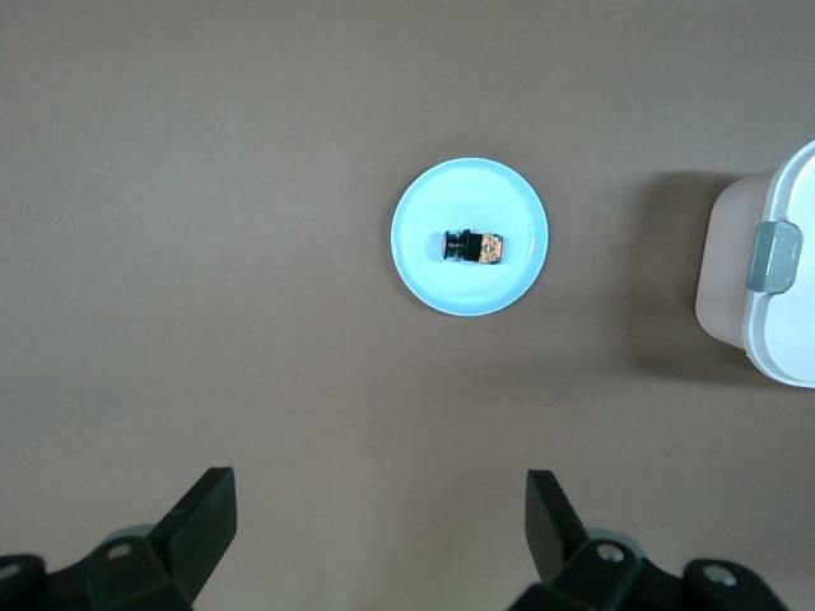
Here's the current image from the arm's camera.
The switch seen at (471,247) — how far ahead of the fingertips along the approach axis?
a) 917 millimetres
b) 419 millimetres
c) 2009 millimetres
b)

Operator question: how far should I jog the arm left/right and up/down to center on the switch seen at (471,247)?
a) right by 79 millimetres; down by 100 millimetres
b) left by 79 millimetres; up by 100 millimetres
c) right by 79 millimetres; up by 100 millimetres
d) left by 79 millimetres; down by 100 millimetres
c)

